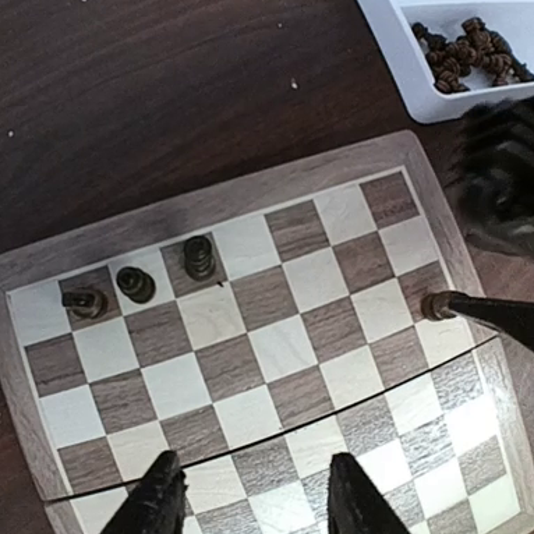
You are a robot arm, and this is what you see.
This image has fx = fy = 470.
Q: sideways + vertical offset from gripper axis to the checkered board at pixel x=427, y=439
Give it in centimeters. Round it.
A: right 10 centimeters, down 12 centimeters
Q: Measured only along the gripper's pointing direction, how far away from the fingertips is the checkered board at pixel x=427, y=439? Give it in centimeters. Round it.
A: 11 centimeters
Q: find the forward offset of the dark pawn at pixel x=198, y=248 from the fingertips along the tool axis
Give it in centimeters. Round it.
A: 15 centimeters
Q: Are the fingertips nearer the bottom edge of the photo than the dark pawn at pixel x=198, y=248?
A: yes
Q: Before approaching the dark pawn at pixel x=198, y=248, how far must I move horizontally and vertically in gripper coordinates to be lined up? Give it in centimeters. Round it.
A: left 3 centimeters, down 2 centimeters
